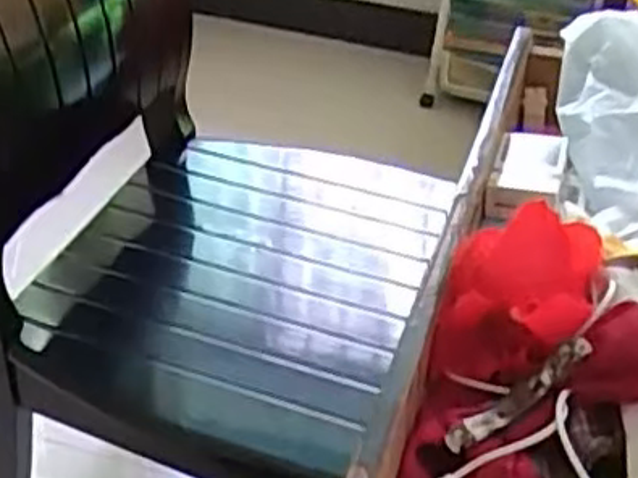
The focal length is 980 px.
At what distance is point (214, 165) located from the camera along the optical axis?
3.559 ft

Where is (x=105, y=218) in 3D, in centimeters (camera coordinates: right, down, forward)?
(-22.0, -2.1, 100.9)

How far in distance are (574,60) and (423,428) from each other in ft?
1.189

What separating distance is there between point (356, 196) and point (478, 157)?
1.453 ft

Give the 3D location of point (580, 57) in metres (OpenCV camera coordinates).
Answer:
(0.194, -0.135, 0.727)

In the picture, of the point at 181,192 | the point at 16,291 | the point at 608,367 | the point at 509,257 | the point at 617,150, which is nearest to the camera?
the point at 608,367

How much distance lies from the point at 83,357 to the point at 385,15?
4.523ft

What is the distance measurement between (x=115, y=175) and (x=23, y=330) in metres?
0.217

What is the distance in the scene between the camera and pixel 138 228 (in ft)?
3.307

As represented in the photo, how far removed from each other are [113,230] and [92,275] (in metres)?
0.074

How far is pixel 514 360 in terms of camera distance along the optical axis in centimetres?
53.1

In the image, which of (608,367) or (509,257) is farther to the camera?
(509,257)

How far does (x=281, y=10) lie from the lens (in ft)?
7.269

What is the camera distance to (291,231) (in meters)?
1.016

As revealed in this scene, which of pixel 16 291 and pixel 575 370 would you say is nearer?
pixel 575 370

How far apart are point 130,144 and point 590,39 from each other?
518 millimetres

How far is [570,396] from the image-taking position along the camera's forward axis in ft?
1.545

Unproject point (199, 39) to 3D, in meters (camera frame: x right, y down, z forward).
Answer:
(-0.280, -0.467, 2.275)

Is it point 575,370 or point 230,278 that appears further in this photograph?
point 230,278

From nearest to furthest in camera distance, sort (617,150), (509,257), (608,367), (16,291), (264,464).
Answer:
(608,367), (509,257), (617,150), (264,464), (16,291)

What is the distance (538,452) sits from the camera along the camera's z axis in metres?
0.468

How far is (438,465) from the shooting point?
471mm

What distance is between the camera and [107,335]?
871 millimetres
